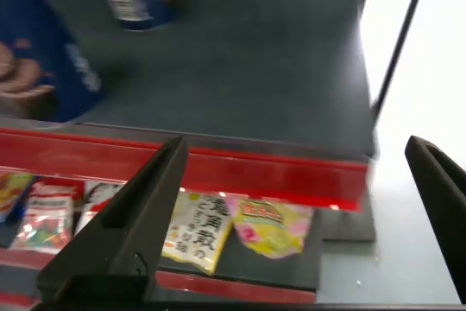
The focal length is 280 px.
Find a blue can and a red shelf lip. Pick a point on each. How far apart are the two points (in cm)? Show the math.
Blue can: pixel (142, 15), depth ~ 29.3 cm
Red shelf lip: pixel (18, 258), depth ~ 58.8 cm
Difference in the image plane ~ 53.6 cm
Depth difference = 58.8 - 29.3 = 29.5 cm
Straight-line distance = sqrt(difference in the image plane**2 + depth difference**2) = sqrt(53.6**2 + 29.5**2) = 61.2 cm
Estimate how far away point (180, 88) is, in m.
0.243
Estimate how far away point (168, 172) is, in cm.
10.1
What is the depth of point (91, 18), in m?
0.337
